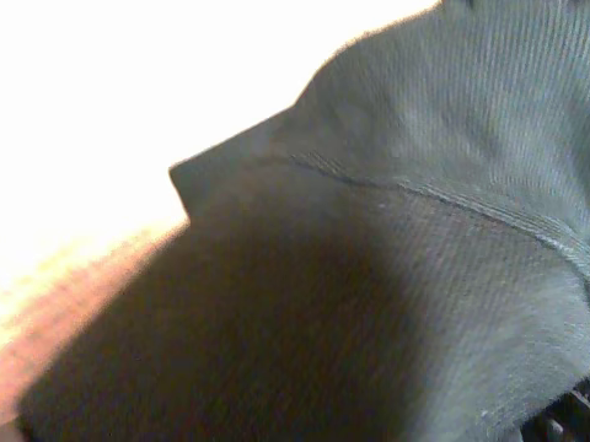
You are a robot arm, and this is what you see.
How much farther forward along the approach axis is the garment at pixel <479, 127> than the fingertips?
7.0 cm from the fingertips.

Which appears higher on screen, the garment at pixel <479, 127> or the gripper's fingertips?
In the photo, the garment at pixel <479, 127> appears higher than the gripper's fingertips.

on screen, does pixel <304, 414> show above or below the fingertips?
In the image, pixel <304, 414> is below the fingertips.

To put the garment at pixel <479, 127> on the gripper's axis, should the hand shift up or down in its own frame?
Move the gripper up.

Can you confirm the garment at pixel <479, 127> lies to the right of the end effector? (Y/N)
Y

